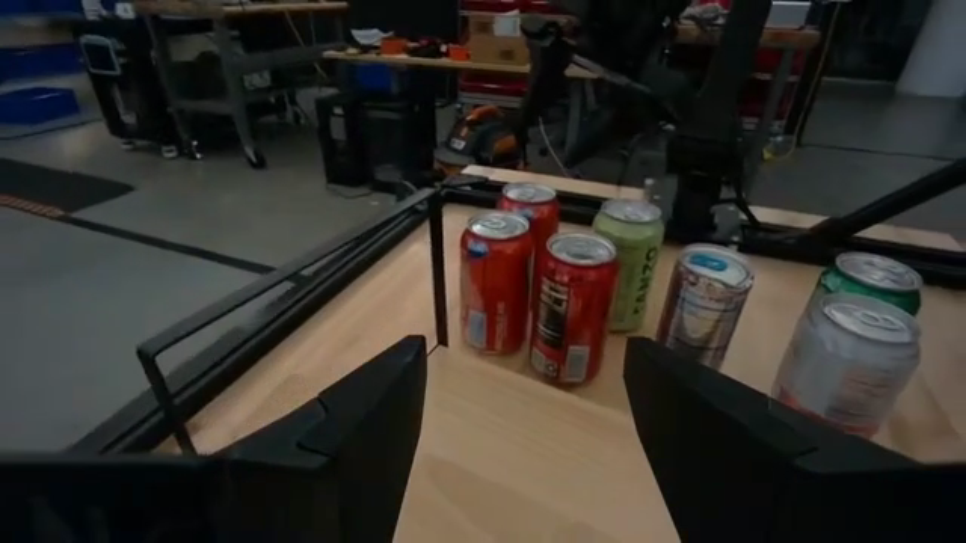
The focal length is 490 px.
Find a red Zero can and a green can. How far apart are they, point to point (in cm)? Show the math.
Red Zero can: pixel (575, 284), depth ≈ 37.1 cm
Green can: pixel (867, 273), depth ≈ 35.5 cm
Offset in the image plane ≈ 21.2 cm
Depth offset = 37.1 - 35.5 = 1.6 cm
Total distance = sqrt(offset in the image plane^2 + depth offset^2) = sqrt(21.2^2 + 1.6^2) = 21.3 cm
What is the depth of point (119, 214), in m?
2.618
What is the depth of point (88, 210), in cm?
266.1
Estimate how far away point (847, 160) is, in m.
3.640
